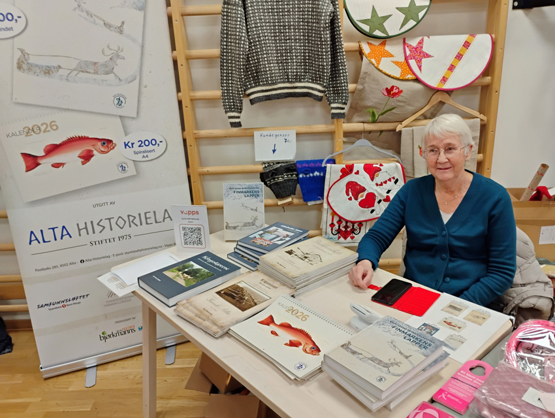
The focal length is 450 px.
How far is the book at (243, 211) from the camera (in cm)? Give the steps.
Edges: (237, 183), (237, 240)
Real span ≈ 24.7 cm
Apparent span = 240 − 183 = 57 px
Depth = focal length × real span ÷ apparent span = 450 × 24.7 ÷ 57 = 195.0 cm
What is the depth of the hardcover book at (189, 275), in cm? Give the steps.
Edges: (151, 294), (232, 263)
Real span ≈ 31.4 cm
Apparent span = √((232 − 151)² + (294 − 263)²) = 87 px
Depth = focal length × real span ÷ apparent span = 450 × 31.4 ÷ 87 = 162.4 cm
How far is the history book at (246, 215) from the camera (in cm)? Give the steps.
Edges: (236, 183), (236, 240)
Real span ≈ 24.7 cm
Apparent span = 240 − 183 = 57 px
Depth = focal length × real span ÷ apparent span = 450 × 24.7 ÷ 57 = 195.0 cm
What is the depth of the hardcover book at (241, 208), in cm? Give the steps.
Edges: (237, 183), (237, 240)
Real span ≈ 24.7 cm
Apparent span = 240 − 183 = 57 px
Depth = focal length × real span ÷ apparent span = 450 × 24.7 ÷ 57 = 195.0 cm
